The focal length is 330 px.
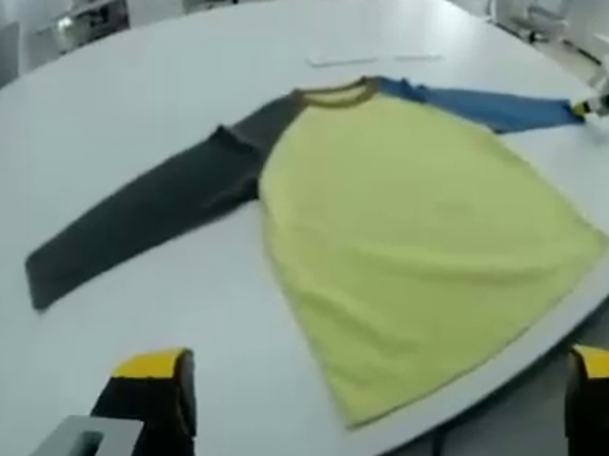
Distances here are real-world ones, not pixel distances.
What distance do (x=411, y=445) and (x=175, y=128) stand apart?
0.479 m

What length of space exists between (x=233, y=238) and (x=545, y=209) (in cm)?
36.2

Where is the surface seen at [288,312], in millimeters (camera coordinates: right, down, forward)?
(-15, 70, 276)

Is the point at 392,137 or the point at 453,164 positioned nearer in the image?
the point at 453,164

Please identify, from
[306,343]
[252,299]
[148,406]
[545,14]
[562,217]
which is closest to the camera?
[148,406]

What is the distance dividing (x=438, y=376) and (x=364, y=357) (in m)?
0.061

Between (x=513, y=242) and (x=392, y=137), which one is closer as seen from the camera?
(x=513, y=242)

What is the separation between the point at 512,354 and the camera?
0.759 feet

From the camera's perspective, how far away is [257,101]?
19.38 inches

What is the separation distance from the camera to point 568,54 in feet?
9.741

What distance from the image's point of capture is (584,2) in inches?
101.33

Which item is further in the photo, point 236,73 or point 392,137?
point 236,73

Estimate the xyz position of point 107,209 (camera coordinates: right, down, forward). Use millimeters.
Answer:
(-244, -18, 358)

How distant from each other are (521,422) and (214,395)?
245mm

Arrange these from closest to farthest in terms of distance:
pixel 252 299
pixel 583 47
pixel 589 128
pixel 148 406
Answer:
pixel 148 406
pixel 252 299
pixel 589 128
pixel 583 47

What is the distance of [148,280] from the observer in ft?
0.984

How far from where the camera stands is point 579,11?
273.0cm

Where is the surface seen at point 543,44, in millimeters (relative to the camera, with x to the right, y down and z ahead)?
(3017, -2449, 3054)

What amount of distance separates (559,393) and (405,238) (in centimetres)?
21.5

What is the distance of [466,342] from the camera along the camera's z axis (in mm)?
245

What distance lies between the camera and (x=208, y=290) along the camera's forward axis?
0.292 meters

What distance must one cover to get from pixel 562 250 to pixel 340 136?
31.1cm

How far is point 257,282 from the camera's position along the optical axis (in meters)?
0.296
